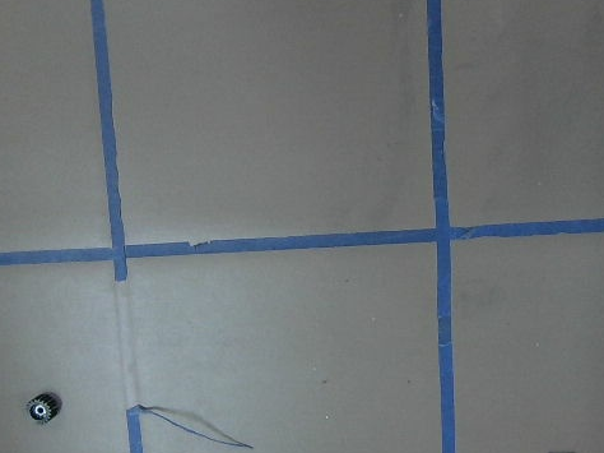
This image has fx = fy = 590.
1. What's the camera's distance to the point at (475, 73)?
427 millimeters.
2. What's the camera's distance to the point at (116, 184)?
454 millimeters.
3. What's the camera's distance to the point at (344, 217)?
443 millimeters.
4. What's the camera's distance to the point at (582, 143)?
426 millimeters.
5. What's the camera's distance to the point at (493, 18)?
423 millimeters.
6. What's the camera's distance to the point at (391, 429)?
453 millimeters.
